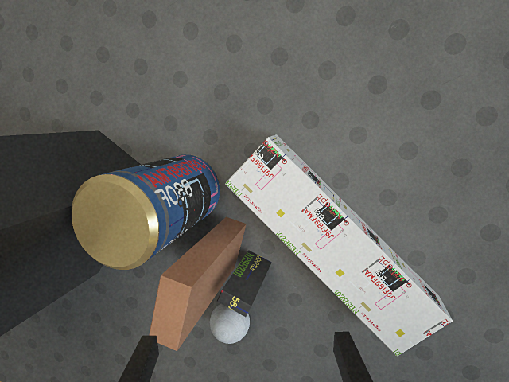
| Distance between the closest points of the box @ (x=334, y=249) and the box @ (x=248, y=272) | 0.04 meters |
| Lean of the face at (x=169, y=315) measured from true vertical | 90 deg |
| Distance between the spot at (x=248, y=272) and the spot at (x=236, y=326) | 0.06 meters |
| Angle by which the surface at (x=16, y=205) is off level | 90 deg |
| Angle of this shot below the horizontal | 71 deg |
